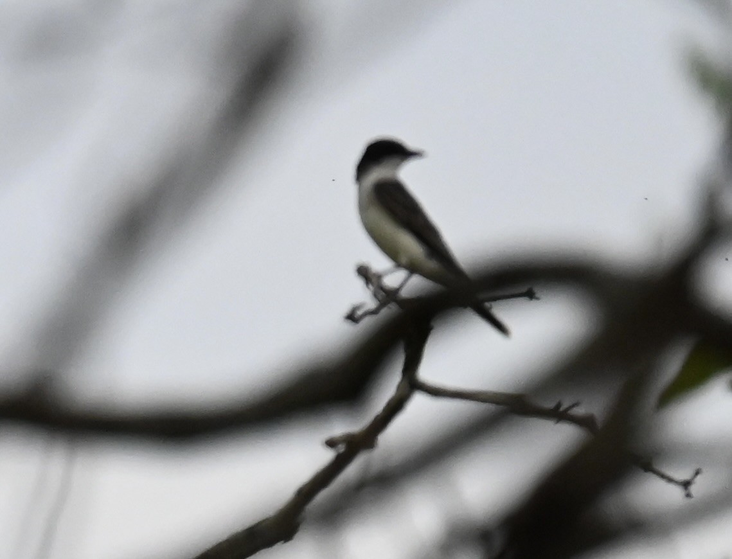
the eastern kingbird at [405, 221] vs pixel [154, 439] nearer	pixel [154, 439]
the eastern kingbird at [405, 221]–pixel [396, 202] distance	1.1 in
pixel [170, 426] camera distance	21.3 in
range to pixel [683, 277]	18.5 in
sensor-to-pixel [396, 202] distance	44.2 in
